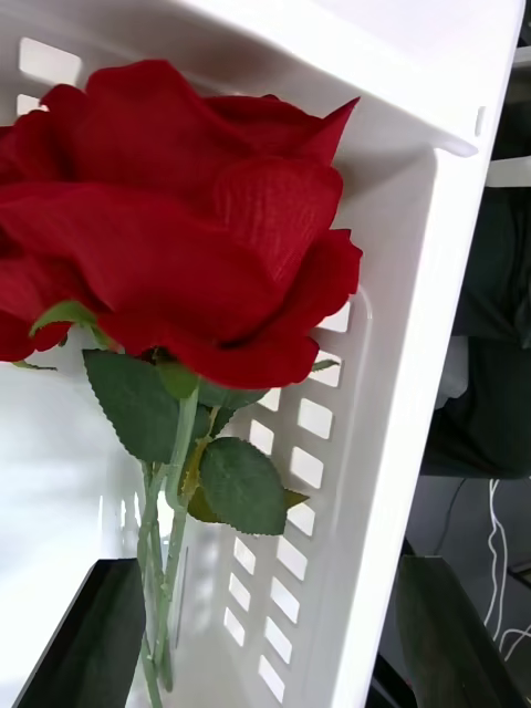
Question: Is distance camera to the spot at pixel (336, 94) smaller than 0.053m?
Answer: no

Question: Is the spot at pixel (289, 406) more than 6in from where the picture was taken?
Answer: yes

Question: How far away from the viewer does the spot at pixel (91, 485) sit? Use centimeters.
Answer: 22.8cm

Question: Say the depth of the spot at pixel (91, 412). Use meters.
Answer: 0.219m

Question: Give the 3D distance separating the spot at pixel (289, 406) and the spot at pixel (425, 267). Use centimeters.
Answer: 10.2cm

